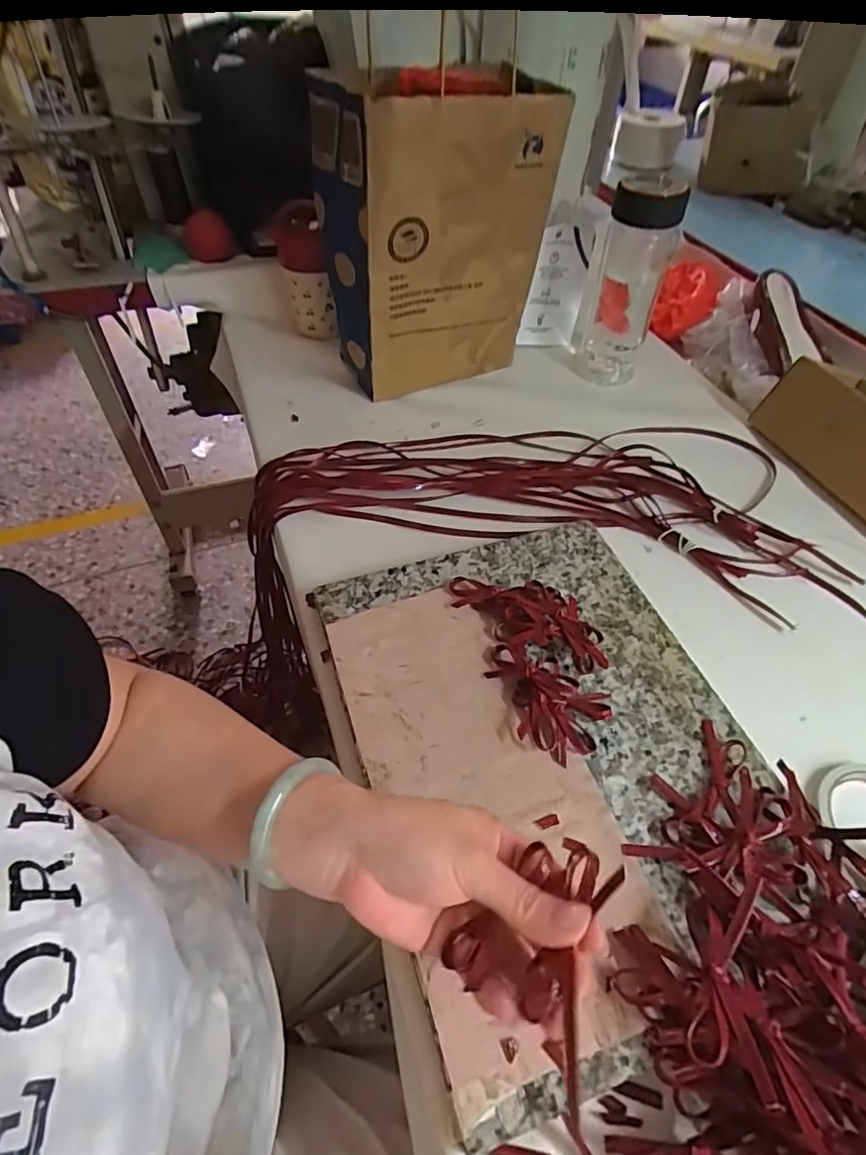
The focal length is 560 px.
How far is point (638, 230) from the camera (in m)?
0.642
